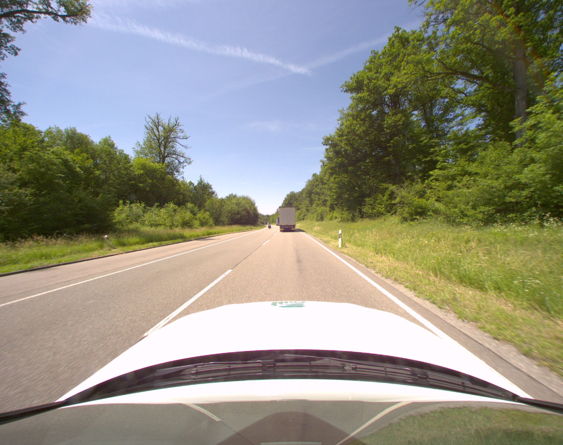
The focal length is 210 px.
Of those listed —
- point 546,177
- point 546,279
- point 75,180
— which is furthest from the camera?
point 75,180

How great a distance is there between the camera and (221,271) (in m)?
6.71

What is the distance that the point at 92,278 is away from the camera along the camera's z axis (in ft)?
20.6

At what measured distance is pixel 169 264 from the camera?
27.1ft

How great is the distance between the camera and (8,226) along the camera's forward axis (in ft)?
38.6

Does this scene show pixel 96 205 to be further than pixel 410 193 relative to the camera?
Yes

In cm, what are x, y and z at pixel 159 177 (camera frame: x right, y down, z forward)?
(-2393, -815, 4015)

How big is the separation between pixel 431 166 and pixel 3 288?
3318 centimetres

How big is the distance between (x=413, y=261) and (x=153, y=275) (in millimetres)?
8504

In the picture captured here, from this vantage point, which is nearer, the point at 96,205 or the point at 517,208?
the point at 517,208

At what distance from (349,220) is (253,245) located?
2145 centimetres

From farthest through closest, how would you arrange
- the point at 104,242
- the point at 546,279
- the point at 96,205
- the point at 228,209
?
the point at 228,209, the point at 96,205, the point at 104,242, the point at 546,279

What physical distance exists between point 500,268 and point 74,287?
10.4m

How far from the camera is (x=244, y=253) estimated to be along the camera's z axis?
1070cm

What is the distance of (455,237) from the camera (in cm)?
911

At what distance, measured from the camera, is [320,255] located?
958cm

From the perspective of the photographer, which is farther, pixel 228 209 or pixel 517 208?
pixel 228 209

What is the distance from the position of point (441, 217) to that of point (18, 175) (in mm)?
26427

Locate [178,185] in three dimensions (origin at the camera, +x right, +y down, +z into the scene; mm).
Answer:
(-29813, -9840, 58512)

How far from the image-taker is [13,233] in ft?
40.4

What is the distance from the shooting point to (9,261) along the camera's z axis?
8935 millimetres

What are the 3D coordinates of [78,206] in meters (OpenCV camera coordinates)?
(-15.99, -1.13, 16.28)

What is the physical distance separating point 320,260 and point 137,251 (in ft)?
35.5
